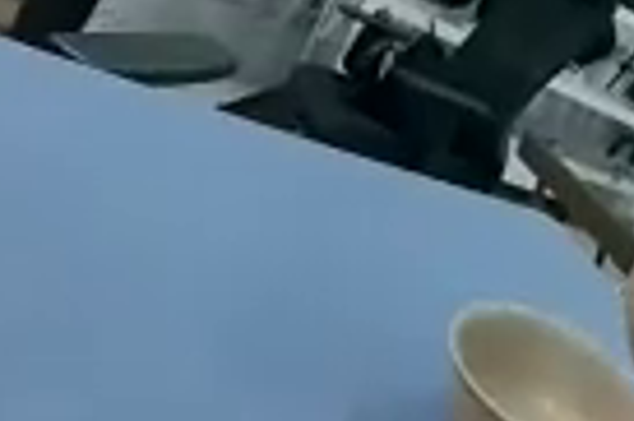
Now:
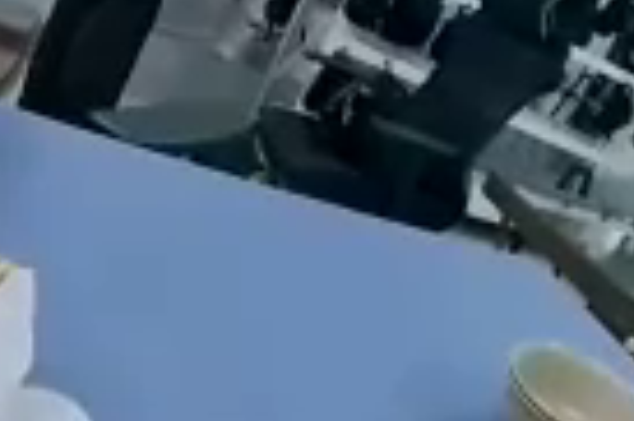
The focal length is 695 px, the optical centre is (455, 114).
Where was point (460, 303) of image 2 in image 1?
[435, 249]
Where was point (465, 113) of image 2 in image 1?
[503, 72]
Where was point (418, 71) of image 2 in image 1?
[460, 31]
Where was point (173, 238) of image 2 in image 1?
[81, 155]
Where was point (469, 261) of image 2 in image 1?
[463, 209]
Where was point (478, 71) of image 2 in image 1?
[517, 27]
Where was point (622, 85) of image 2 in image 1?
out of view
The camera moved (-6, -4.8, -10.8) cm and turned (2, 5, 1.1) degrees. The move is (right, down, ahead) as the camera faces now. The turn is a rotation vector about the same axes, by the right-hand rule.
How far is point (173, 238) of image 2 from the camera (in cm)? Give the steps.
Same point in image 1: (81, 155)
Lens distortion: too large to triangulate
Estimated depth ~ 49.5 cm
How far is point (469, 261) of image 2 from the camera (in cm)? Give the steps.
Same point in image 1: (463, 209)
Lens distortion: small
With the camera's turn undone = (463, 209) rotated by (-2, -5, -1.1) degrees = (404, 235)
Disparity in x = 404 - 469 = -65 px
Pixels from centre = 404 - 455 = -51 px
Depth = (focal length * move right - pixels from centre * move ahead) / disparity = (695 * (-6) - (-51) * (-10.8)) / (-65) = (-4170 - 550.8) / (-65) = -4720.8 / (-65) = 72.6 cm
